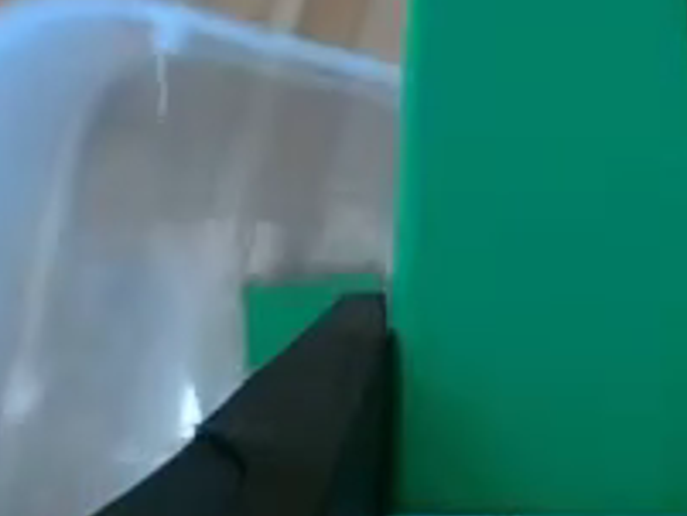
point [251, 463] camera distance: 0.07 m
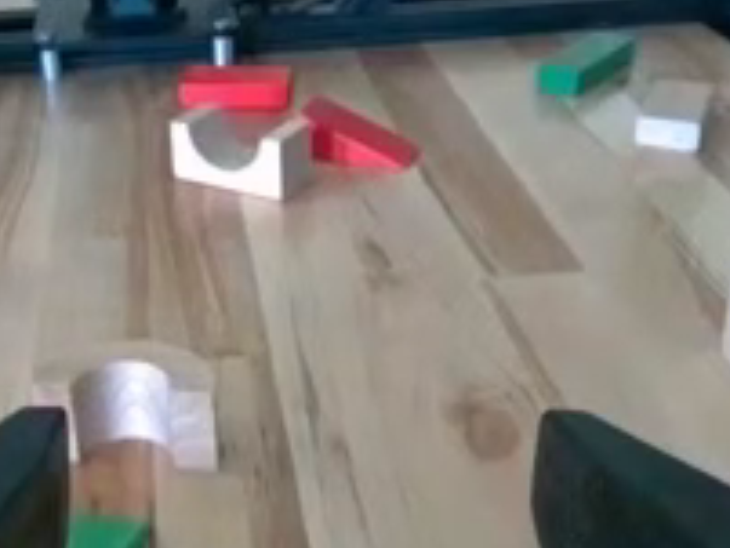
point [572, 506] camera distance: 0.10 m
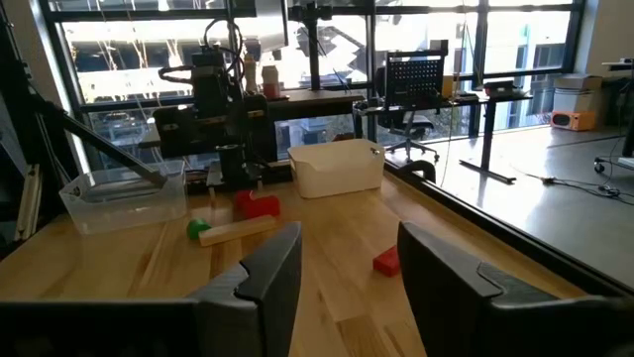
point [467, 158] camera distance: 3.69 m
